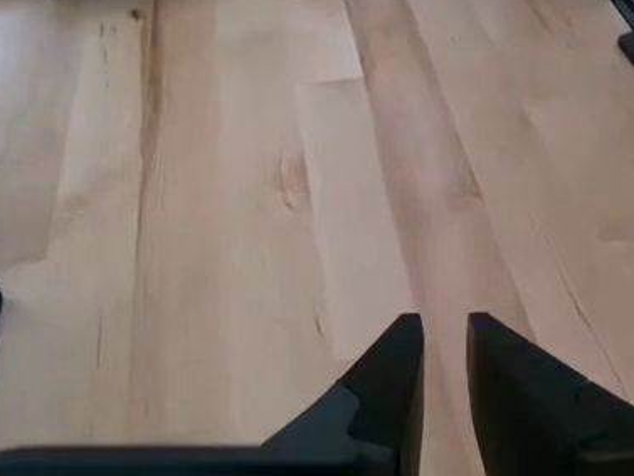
i need the depth for the surface at column 419, row 367
[centimetres] No need to be exact.
=> 8
From this vantage point, how far off is the surface at column 560, row 185? [centimetres] No need to be exact.
=> 29
How far off is the surface at column 453, row 322 from whoever took this picture? [centimetres] No need to be exact.
=> 25
Less than 30 cm from the camera: is that where the surface at column 157, row 32 is?
=> No
Estimate how far from the lens the surface at column 466, row 301 is. [centimetres] No need to be exact.
=> 26
